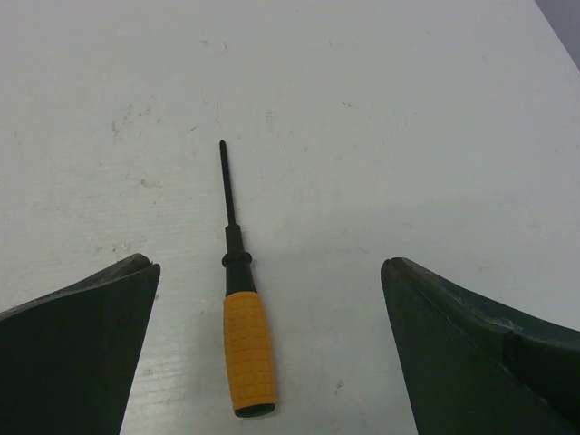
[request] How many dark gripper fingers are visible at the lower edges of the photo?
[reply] Two
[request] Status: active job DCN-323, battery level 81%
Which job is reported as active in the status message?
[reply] DCN-323
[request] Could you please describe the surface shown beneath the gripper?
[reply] It is a plain, pale surface with a few faint marks.
[request] what depth is point column 272, row 159 at
Report lengths in cm.
[reply] About 25.0 centimeters.
[request] What's the distance from my viewpoint to the screwdriver at column 246, row 344 in cm?
[reply] About 18.0 centimeters.
[request] Along the viewing direction, how far away is point column 111, row 377 in cm?
[reply] About 11.0 centimeters.
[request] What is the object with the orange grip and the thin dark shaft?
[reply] A screwdriver
